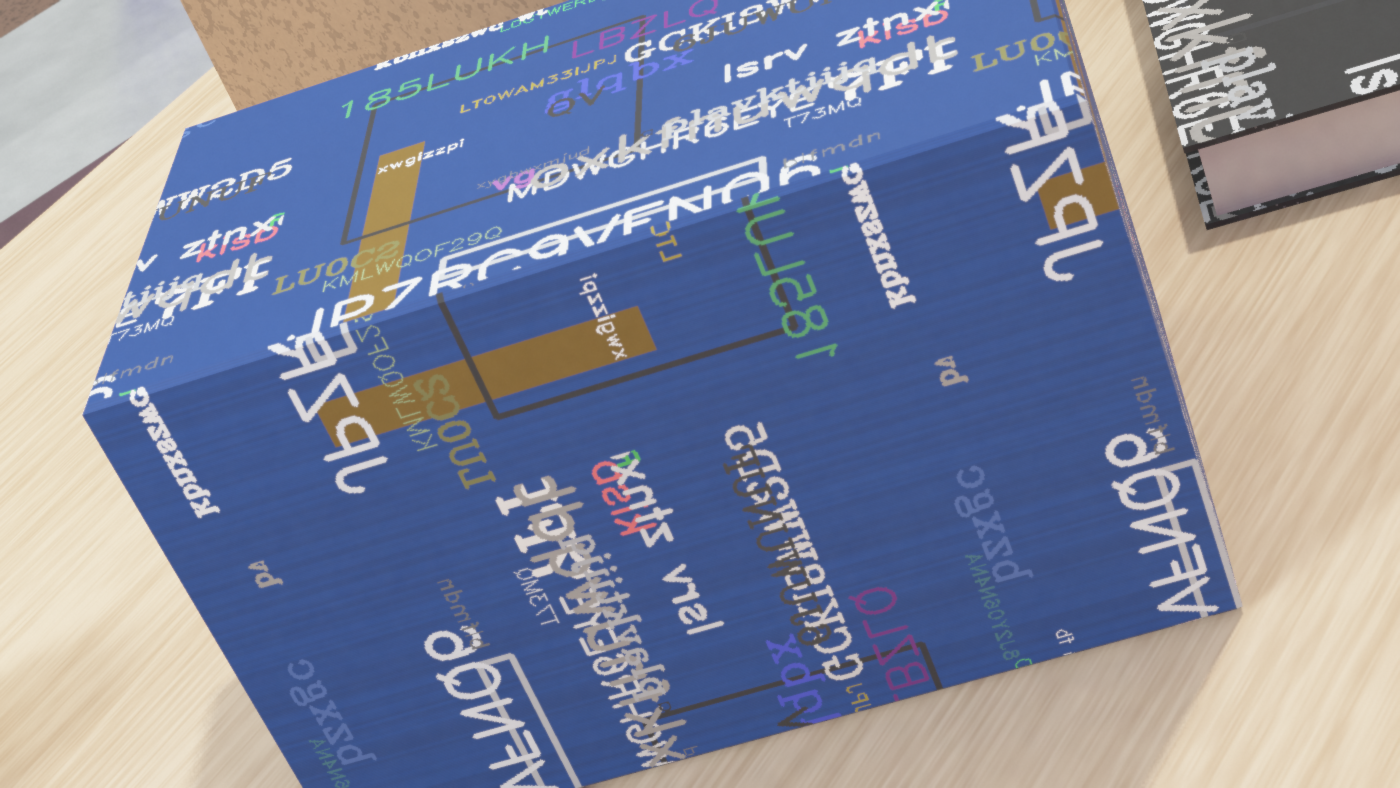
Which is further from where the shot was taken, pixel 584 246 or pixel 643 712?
pixel 643 712

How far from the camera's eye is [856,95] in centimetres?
28.7

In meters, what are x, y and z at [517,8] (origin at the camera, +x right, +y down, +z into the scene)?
(-0.027, -0.057, 0.383)

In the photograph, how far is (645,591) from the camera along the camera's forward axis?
0.305 meters

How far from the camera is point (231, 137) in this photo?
33.9 centimetres

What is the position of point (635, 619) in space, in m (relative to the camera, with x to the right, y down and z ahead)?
(-0.008, 0.027, 0.307)

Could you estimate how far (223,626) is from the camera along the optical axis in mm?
308

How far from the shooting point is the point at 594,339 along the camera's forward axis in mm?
286

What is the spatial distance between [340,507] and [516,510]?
0.066ft

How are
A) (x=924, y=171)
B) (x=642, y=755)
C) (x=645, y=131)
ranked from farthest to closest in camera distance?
(x=642, y=755), (x=645, y=131), (x=924, y=171)

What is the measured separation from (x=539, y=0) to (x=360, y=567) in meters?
0.110

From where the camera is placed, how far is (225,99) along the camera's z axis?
548 mm

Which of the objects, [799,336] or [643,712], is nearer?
[799,336]

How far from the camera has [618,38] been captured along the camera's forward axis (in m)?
0.322

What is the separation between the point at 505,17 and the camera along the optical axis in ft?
1.267

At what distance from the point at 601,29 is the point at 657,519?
66mm
